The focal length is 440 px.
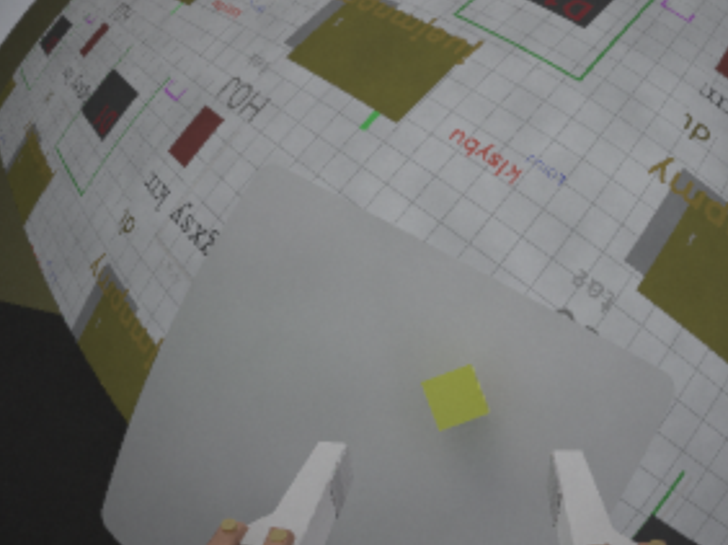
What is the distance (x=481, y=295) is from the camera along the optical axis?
0.768 ft

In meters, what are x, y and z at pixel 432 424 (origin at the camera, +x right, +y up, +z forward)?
(0.035, -0.082, 0.226)

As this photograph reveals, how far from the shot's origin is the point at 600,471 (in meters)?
0.19

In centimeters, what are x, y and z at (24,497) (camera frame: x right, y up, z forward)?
(-49.2, -28.4, 43.2)

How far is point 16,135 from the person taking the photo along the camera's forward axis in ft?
1.46

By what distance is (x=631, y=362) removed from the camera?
0.661ft

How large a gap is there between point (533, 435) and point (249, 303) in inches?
7.34

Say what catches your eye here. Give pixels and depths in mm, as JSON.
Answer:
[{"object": "cube", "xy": [455, 396], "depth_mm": 202}]

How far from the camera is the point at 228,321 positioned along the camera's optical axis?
0.28 m

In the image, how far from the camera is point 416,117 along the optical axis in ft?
0.89

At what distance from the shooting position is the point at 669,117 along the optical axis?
224 mm

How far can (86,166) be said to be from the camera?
1.203ft
